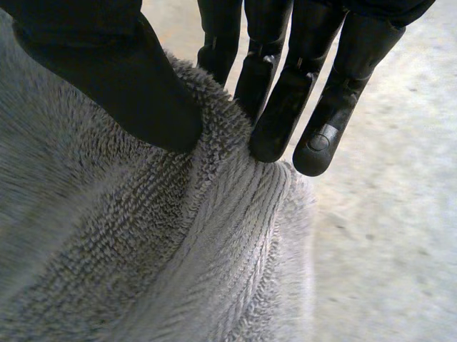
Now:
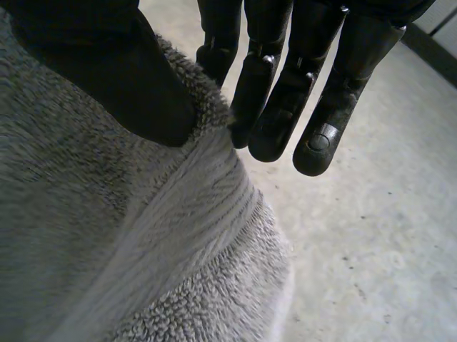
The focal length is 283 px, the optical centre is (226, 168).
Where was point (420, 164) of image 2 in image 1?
out of view
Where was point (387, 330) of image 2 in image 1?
out of view
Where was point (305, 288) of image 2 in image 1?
[430, 225]
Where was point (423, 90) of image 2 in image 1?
out of view
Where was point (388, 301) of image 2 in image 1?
out of view
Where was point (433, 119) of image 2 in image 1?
out of view
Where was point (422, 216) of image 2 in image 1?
out of view
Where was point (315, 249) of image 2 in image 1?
[440, 187]
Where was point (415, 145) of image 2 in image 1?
out of view
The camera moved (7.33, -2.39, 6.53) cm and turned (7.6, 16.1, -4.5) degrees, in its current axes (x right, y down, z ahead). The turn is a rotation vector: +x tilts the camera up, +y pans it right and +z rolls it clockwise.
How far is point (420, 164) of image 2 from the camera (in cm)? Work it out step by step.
Same point in image 1: out of view, so can't triangulate
Estimated depth: about 84.4 cm
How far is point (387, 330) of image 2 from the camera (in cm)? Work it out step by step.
Same point in image 1: out of view, so can't triangulate
Estimated depth: about 57.7 cm
